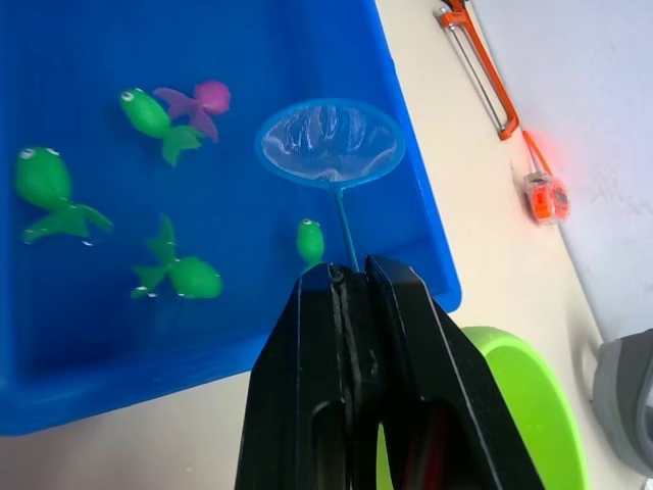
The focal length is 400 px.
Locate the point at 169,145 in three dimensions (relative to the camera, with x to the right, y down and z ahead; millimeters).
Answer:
(-76, -47, 194)

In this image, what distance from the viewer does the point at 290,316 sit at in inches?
2.70

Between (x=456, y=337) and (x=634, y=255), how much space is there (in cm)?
61.3

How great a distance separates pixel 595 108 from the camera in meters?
0.519

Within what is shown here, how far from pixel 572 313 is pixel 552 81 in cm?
31.6

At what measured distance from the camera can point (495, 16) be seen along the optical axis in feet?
1.867

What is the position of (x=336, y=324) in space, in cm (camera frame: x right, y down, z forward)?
(0.2, 1.4, 6.7)

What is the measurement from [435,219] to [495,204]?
28.2cm

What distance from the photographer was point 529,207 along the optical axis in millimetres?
510

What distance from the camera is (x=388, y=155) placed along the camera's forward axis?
19.7cm

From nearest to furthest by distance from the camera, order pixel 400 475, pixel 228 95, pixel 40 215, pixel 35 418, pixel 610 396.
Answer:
1. pixel 400 475
2. pixel 35 418
3. pixel 40 215
4. pixel 228 95
5. pixel 610 396

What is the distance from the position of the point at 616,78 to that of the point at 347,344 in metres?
0.600

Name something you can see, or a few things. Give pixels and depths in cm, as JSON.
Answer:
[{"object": "small green fish", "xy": [309, 242], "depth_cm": 21.3}]

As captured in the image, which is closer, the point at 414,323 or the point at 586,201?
the point at 414,323

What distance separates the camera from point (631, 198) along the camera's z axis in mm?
519

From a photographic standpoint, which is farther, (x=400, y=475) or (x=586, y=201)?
(x=586, y=201)

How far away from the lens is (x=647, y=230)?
517mm

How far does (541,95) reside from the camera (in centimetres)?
55.8
